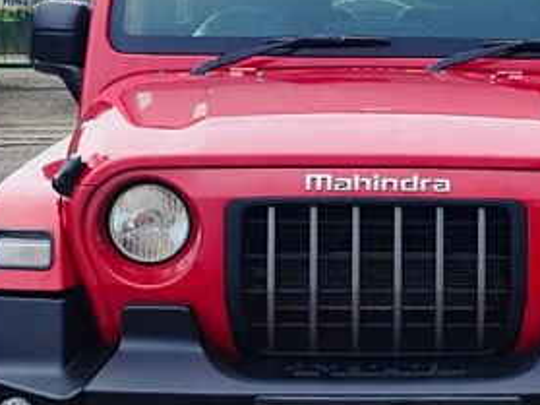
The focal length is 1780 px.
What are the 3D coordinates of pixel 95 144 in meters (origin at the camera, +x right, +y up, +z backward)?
(-0.43, 0.14, -4.48)

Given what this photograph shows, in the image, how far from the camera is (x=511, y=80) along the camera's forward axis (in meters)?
5.14

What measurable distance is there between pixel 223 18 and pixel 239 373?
61.0 inches

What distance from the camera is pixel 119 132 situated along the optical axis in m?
4.52

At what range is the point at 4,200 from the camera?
14.4 feet

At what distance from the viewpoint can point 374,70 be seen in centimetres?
517

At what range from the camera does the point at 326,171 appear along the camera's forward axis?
4.21 m

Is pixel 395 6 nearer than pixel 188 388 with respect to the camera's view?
No

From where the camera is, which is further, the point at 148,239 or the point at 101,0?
the point at 101,0

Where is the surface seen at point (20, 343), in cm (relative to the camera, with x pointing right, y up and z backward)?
(-58, -33, -420)

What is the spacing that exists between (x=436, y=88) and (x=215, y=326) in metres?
1.08

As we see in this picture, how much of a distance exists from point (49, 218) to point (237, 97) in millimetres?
726

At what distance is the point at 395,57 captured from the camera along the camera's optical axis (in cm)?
526

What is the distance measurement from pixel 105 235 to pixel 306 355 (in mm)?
561

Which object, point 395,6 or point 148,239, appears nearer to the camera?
point 148,239

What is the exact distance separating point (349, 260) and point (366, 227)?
3.5 inches

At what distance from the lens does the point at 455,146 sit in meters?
4.26

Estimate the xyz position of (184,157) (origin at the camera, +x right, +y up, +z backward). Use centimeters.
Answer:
(-20, 11, -424)

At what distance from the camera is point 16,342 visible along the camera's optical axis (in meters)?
4.20

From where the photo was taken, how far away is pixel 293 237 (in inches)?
167

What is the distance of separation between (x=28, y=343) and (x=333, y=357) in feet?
2.37
